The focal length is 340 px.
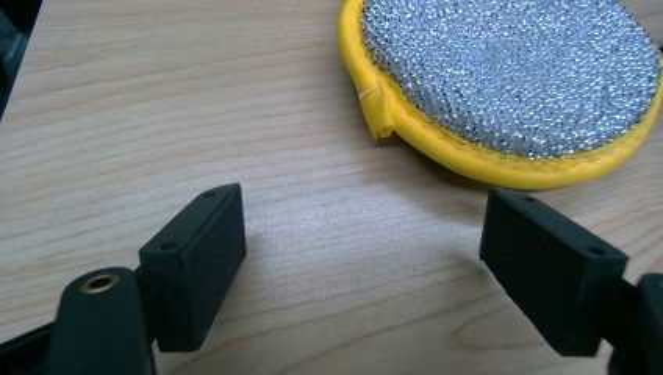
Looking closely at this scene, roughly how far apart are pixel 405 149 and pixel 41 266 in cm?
12.7

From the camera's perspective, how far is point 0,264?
0.337 ft

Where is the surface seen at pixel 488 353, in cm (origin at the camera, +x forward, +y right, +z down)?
(9.9, 4.6, 4.9)

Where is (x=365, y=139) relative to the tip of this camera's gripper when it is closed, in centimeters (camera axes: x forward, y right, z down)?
(2.0, 0.3, -2.6)

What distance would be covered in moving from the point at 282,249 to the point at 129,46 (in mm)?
118

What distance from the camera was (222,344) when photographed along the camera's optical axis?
0.315 ft

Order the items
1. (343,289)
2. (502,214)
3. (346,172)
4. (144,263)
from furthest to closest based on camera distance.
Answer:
(346,172) > (343,289) > (502,214) > (144,263)

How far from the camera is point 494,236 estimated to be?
0.09 metres

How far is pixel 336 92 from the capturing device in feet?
0.47

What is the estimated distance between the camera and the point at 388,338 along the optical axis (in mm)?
99

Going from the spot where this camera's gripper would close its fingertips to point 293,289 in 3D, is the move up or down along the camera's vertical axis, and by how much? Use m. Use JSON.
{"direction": "down", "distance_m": 0.024}

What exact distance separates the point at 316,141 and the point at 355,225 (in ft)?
0.12

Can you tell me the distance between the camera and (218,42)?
0.503ft

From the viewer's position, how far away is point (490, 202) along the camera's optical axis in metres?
0.09

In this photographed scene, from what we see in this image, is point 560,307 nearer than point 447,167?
Yes

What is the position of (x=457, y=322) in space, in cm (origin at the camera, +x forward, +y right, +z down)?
(10.2, 3.8, 4.1)

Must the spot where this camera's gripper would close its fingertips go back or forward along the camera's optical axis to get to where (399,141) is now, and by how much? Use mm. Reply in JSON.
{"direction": "forward", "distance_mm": 20}

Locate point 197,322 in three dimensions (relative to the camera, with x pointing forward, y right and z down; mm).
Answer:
(66, -26, 26)

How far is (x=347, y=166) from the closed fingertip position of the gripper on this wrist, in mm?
21

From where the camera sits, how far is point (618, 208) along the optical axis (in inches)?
4.94

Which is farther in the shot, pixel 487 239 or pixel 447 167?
pixel 447 167

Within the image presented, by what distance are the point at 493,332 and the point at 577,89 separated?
8.8 cm

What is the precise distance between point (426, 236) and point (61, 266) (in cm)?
11.6

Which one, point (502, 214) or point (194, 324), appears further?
point (502, 214)

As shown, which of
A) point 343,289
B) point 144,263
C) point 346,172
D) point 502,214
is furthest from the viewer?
point 346,172

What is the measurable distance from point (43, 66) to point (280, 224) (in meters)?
0.12

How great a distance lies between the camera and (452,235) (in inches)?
4.57
